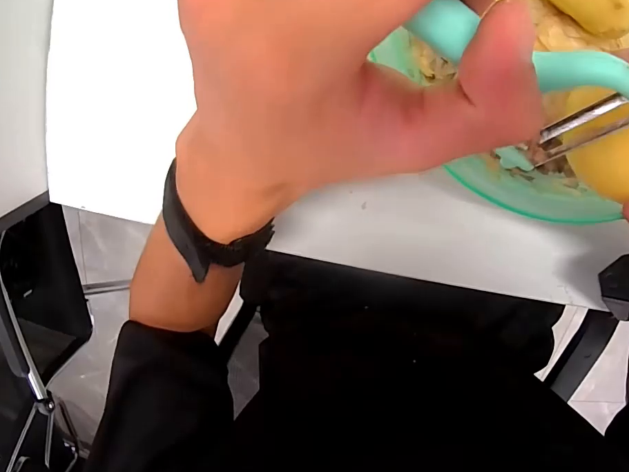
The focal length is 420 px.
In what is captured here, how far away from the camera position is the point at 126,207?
1.064 ft

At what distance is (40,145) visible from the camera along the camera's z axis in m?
0.304

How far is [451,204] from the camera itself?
27.8cm

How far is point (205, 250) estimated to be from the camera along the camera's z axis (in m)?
0.199

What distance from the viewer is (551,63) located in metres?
0.093

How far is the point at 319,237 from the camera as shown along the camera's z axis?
0.310m

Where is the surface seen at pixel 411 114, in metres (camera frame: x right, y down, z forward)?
(0.026, -0.033, 0.110)

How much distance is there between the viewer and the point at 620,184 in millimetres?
113

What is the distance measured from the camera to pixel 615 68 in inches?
3.38

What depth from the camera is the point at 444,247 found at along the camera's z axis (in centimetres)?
29.5
